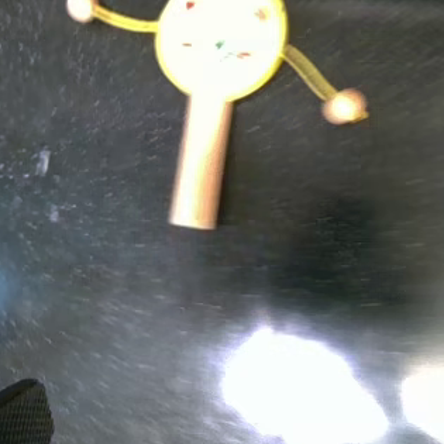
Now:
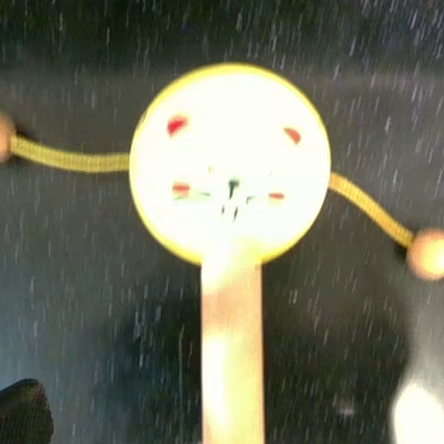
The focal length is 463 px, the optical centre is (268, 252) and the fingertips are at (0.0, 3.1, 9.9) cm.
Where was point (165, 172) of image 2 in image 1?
[179, 34]
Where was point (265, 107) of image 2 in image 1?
out of view
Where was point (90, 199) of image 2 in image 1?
[137, 50]
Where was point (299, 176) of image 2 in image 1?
[260, 42]
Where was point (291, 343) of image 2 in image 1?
[247, 157]
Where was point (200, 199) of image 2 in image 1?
[197, 53]
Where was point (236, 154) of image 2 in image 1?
[223, 25]
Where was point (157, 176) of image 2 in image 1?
[173, 36]
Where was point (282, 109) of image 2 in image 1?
out of view
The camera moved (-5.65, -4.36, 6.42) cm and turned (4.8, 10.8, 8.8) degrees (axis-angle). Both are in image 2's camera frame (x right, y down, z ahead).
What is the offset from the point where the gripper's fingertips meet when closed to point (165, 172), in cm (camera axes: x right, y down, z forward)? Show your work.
Match in image 1: (179, 34)
Lens distortion: small
Corrected for the turn = (179, 34) rotated by (-4.8, -10.8, -8.8) degrees = (58, 91)
Disparity in x = 58 − 165 = -107 px
Pixels from centre = 58 − 268 = -210 px
Depth = (focal length × move right − pixels from centre × move ahead) / disparity = (463 × (-5.65) − (-210) × 6.42) / (-107) = (-2615.95 − (-1348.2)) / (-107) = -1267.75 / (-107) = 11.8 cm
Right of the camera = (x − centre x) × depth / focal length = (165 − 268) × 11.8 / 463 = -2.6 cm
Down from the camera = (y − centre y) × depth / focal length = (172 − 252) × 11.8 / 463 = -2.0 cm
From the fingertips = (right, down, depth) − fingertips = (-2.6, -2.0, 11.8) − (0.0, 3.1, 9.9) = (-2.6, -5.1, 1.9) cm
Between the fingers? no
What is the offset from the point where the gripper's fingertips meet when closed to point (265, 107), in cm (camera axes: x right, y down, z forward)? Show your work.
Match in image 1: out of view, so can't triangulate
Depth ≈ 11.8 cm
Right of the camera = (x − centre x) × depth / focal length = (265 − 268) × 11.8 / 463 = -0.1 cm
Down from the camera = (y − centre y) × depth / focal length = (107 − 252) × 11.8 / 463 = -3.7 cm
From the fingertips = (right, down, depth) − fingertips = (-0.1, -3.7, 11.8) − (0.0, 3.1, 9.9) = (-0.1, -6.8, 1.9) cm
Between the fingers? no
